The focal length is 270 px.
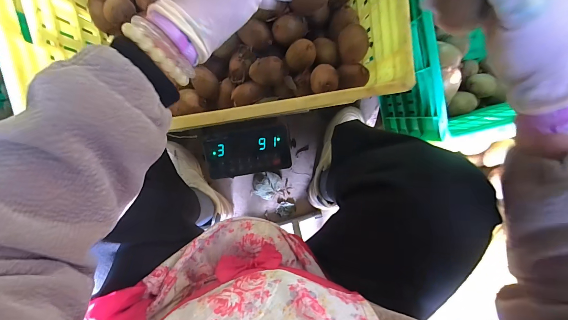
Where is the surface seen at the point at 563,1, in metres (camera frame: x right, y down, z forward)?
(0.184, -0.104, 0.180)

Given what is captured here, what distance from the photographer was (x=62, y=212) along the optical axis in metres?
0.184

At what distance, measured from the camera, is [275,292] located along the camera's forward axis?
0.796 ft

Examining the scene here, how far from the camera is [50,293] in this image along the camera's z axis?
0.589ft

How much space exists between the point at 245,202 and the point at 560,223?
0.616 meters

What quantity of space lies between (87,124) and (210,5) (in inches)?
4.70

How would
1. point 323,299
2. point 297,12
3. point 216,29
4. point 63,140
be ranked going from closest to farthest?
point 63,140, point 216,29, point 323,299, point 297,12

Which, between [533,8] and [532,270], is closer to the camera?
[533,8]

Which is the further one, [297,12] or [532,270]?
[297,12]

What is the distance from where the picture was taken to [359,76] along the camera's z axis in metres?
0.421

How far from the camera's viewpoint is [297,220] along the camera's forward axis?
2.414 ft

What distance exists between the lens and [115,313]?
0.906ft

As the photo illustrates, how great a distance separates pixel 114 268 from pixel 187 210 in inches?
5.83

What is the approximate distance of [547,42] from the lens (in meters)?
0.187

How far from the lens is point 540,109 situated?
0.210 m

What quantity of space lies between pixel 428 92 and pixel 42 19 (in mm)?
597

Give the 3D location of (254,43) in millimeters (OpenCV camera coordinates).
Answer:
(-49, -193, 453)

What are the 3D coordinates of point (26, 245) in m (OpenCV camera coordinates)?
(-0.161, 0.054, 0.170)

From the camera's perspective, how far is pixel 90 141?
18.1 centimetres

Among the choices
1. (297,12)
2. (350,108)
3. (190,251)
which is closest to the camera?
(190,251)

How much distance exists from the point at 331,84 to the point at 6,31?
15.82 inches

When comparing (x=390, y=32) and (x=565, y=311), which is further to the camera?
(x=390, y=32)

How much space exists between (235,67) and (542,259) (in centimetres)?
46.2
